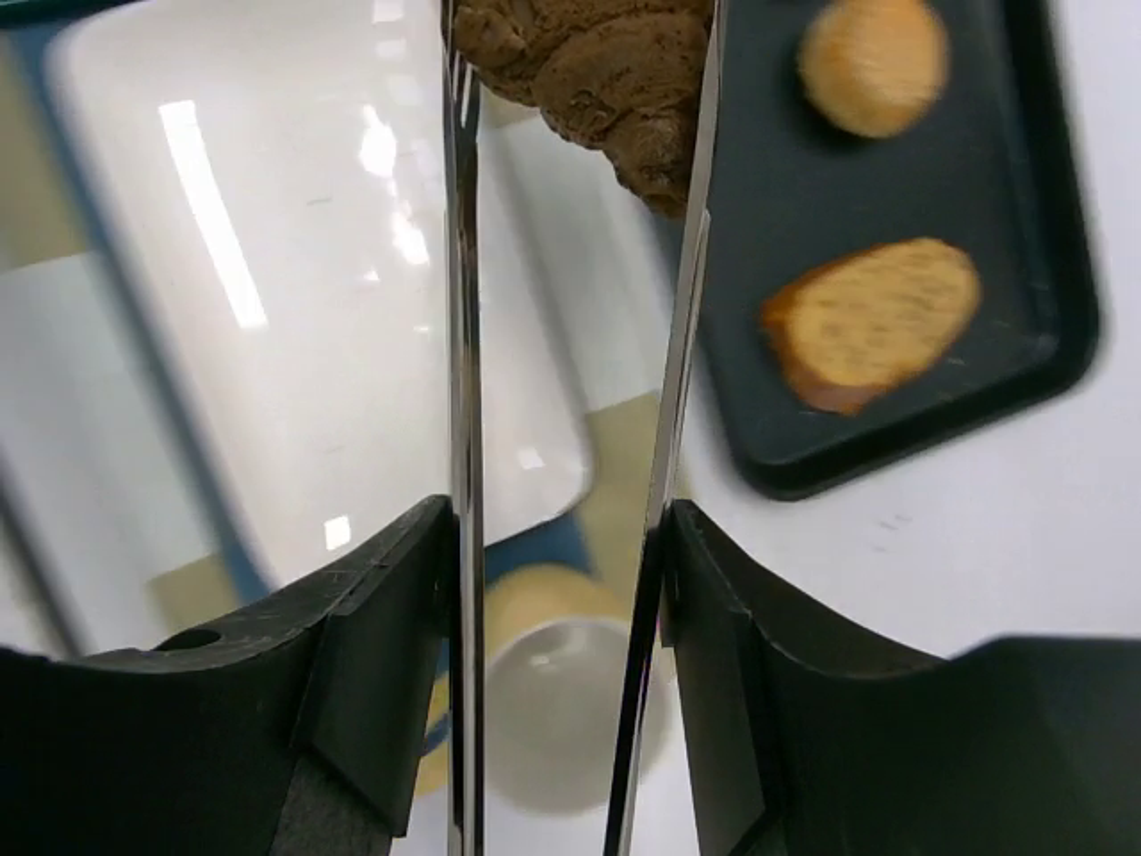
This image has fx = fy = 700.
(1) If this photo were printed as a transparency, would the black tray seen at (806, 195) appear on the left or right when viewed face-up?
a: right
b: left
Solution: a: right
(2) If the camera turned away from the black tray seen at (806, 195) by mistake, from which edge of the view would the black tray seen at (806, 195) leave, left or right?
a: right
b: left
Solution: a: right
